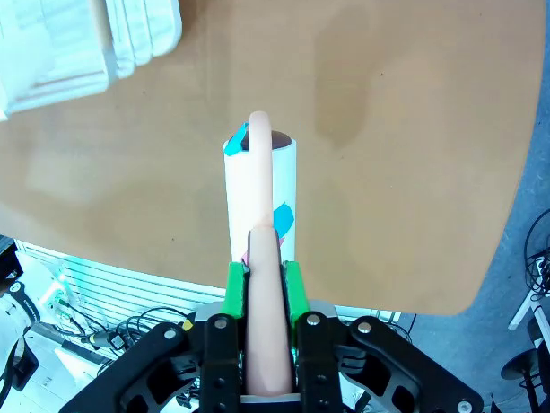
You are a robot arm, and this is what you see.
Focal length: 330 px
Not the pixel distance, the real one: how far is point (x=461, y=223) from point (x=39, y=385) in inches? 146.8
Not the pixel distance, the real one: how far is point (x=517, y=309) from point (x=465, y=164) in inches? 63.4
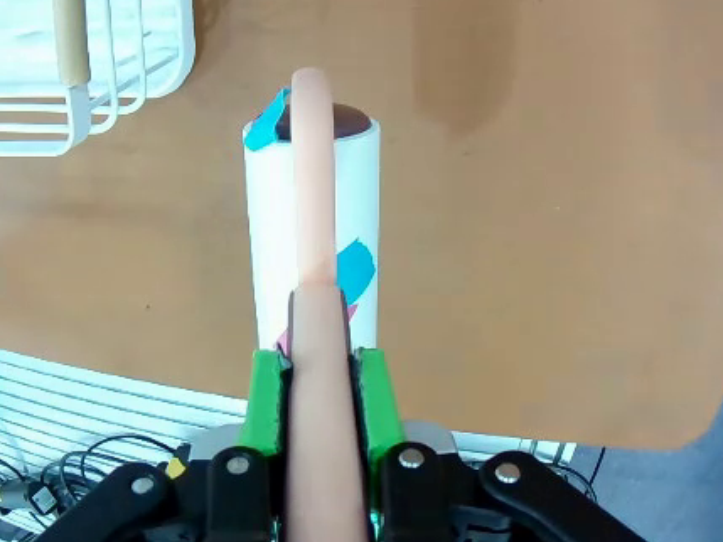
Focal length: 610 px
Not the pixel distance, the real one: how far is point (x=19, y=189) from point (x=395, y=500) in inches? 17.6
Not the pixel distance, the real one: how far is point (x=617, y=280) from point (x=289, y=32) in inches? 10.3
